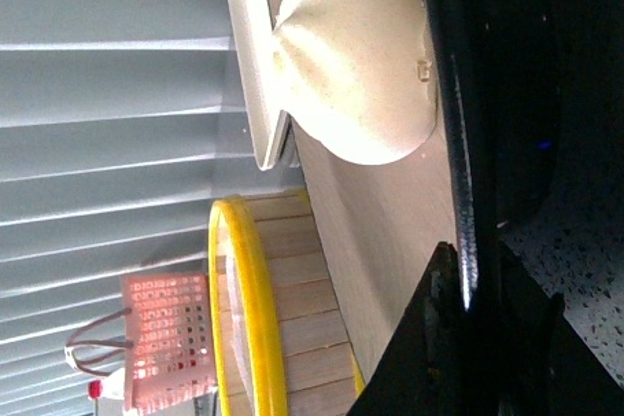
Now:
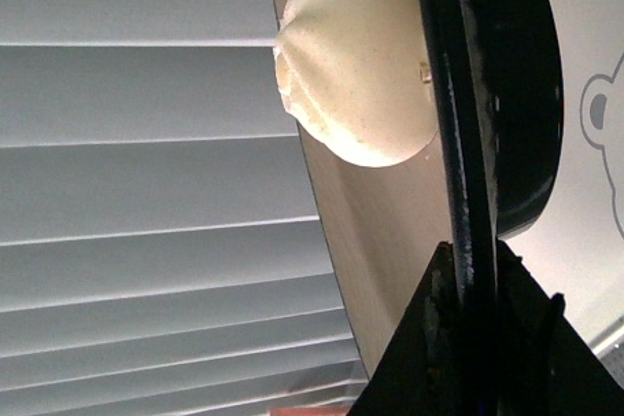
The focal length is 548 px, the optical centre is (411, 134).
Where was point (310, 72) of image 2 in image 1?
moved
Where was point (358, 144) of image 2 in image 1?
moved
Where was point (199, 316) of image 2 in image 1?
[33, 164]
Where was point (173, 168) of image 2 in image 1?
out of view
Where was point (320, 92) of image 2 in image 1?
moved
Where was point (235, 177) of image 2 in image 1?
out of view
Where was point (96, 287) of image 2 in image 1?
out of view
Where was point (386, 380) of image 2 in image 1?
on the gripper
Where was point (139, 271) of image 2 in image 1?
out of view
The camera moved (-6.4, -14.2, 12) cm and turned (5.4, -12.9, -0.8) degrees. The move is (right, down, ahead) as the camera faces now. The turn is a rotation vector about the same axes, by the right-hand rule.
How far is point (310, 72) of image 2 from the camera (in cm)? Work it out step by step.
Match in image 1: it moved, so can't triangulate
Depth by eye ≈ 14.6 cm
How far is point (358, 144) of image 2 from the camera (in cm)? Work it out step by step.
Match in image 1: it moved, so can't triangulate
Depth by eye ≈ 14.8 cm
